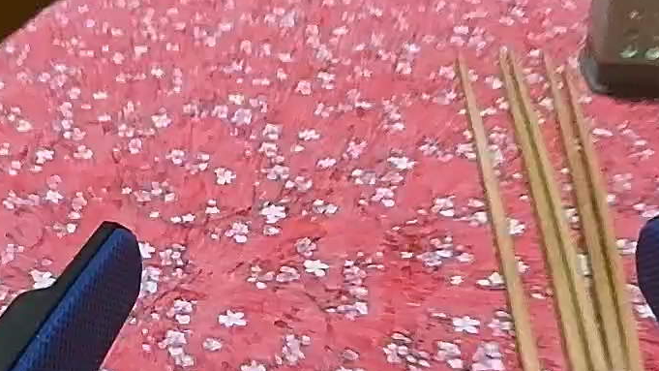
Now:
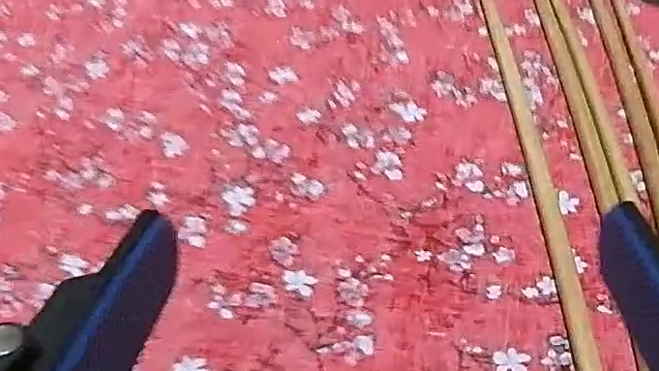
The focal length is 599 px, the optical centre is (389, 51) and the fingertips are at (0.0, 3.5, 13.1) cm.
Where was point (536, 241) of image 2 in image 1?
[490, 250]
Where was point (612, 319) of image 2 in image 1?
[543, 303]
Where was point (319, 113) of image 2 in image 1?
[335, 161]
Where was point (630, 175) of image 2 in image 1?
[565, 211]
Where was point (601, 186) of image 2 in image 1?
[542, 217]
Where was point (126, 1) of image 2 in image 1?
[182, 74]
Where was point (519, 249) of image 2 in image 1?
[476, 254]
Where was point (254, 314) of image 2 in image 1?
[282, 286]
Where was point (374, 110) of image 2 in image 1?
[376, 161]
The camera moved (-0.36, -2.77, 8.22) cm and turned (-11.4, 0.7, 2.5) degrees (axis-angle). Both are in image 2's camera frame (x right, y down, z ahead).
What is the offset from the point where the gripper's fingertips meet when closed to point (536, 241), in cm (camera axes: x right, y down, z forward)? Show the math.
Match in image 1: (490, 250)
Lens distortion: large, but it has little effect on this depth
Without the rotation = (490, 250) rotated by (11.4, -0.7, -2.5) degrees = (484, 120)
Parallax in y = 120 - 241 = -121 px
Pixels from centre = 120 - 51 = 69 px
Depth = (focal length * move down - pixels from centre * move ahead) / parallax = (599 * (-2.77) - 69 * 8.22) / (-121) = (-1659.23 - 567.18) / (-121) = -2226.41 / (-121) = 18.4 cm
Right of the camera: about 4.8 cm
Down from the camera: about 6.2 cm
Offset = (right, down, depth) - fingertips = (4.8, 6.2, 18.4) - (0.0, 3.5, 13.1) = (4.8, 2.7, 5.3) cm
Between the fingers? no
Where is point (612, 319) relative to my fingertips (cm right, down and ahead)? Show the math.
Match in image 1: (543, 303)
Lens distortion: large, but it has little effect on this depth
Without the rotation = (543, 303) rotated by (11.4, -0.7, -2.5) degrees = (534, 165)
Parallax in y = 165 - 319 = -154 px
Pixels from centre = 165 - 51 = 114 px
Depth = (focal length * move down - pixels from centre * move ahead) / parallax = (599 * (-2.77) - 114 * 8.22) / (-154) = (-1659.23 - 937.08) / (-154) = -2596.31 / (-154) = 16.9 cm
Right of the camera: about 7.1 cm
Down from the camera: about 8.6 cm
Offset = (right, down, depth) - fingertips = (7.1, 8.6, 16.9) - (0.0, 3.5, 13.1) = (7.1, 5.1, 3.8) cm
Between the fingers? no
